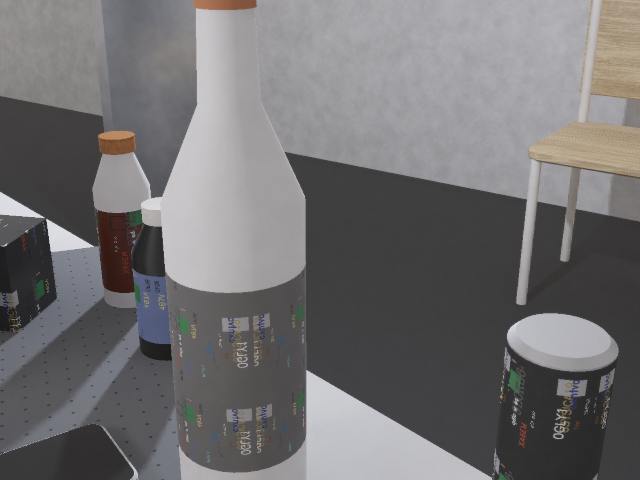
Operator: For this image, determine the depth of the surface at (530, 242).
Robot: 2.23 m
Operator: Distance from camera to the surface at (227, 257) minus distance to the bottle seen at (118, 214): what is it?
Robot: -0.29 m
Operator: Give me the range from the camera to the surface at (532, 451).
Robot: 0.39 m
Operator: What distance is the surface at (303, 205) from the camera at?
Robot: 0.41 m
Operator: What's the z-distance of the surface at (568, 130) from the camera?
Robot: 2.33 m
